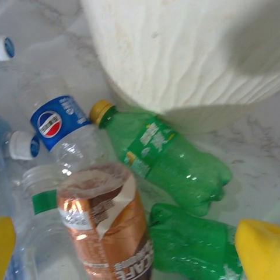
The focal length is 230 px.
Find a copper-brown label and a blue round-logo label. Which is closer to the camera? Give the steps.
Copper-brown label: pixel (107, 227), depth ≈ 15.7 cm
Blue round-logo label: pixel (59, 123), depth ≈ 23.5 cm
Depths: 15.7 < 23.5
Closer: copper-brown label
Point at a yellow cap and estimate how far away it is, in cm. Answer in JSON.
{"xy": [101, 111], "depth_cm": 25.1}
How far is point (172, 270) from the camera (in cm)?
21.2
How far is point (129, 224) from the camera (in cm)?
16.2
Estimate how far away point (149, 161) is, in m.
0.221
